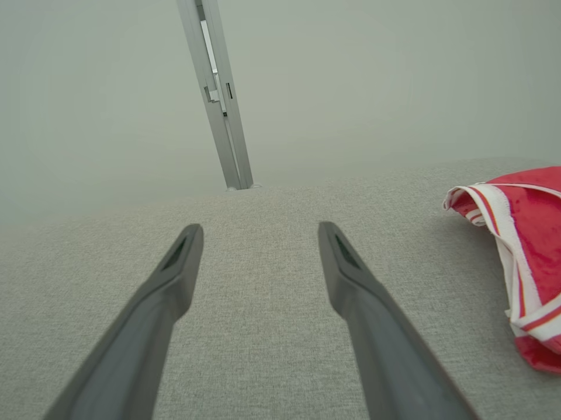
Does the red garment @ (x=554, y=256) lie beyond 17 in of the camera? No.
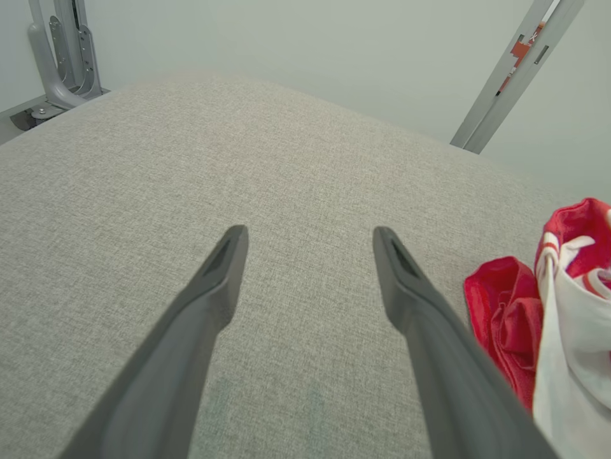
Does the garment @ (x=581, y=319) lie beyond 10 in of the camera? No.
